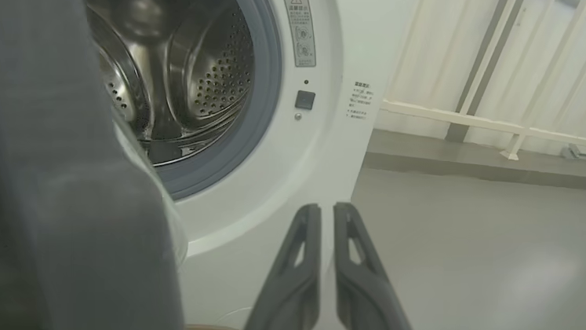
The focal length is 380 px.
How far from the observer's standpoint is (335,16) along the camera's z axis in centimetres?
42.8

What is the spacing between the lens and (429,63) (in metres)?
1.543

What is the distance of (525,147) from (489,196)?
1.722 ft

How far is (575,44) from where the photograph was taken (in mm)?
1566

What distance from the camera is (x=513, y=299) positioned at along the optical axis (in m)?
0.965

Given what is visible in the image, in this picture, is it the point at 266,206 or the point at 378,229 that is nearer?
the point at 266,206

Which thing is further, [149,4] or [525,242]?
[525,242]

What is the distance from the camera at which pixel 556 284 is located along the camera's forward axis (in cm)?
105.7

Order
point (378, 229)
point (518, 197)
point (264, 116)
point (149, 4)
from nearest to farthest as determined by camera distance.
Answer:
point (264, 116), point (149, 4), point (378, 229), point (518, 197)

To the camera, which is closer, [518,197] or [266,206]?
[266,206]

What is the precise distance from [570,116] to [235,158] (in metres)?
1.932

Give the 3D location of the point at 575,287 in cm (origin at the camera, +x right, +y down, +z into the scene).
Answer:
(84.8, 37.2, 106.1)

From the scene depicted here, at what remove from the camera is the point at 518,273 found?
1.076 m

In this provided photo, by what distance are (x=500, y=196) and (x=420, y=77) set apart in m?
0.596

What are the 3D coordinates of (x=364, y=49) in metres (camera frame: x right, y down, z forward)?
(0.083, -0.133, 0.447)

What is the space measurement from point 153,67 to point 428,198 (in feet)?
3.374

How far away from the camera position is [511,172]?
1.663 metres

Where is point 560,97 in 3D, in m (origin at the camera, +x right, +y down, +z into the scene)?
(1.260, -0.322, 1.693)

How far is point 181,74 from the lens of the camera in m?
0.760

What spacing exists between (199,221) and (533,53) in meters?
1.637

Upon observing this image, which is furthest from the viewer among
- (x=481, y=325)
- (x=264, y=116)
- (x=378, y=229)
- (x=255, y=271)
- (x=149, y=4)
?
(x=378, y=229)

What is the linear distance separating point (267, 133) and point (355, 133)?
0.371 feet

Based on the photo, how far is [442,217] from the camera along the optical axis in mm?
1281
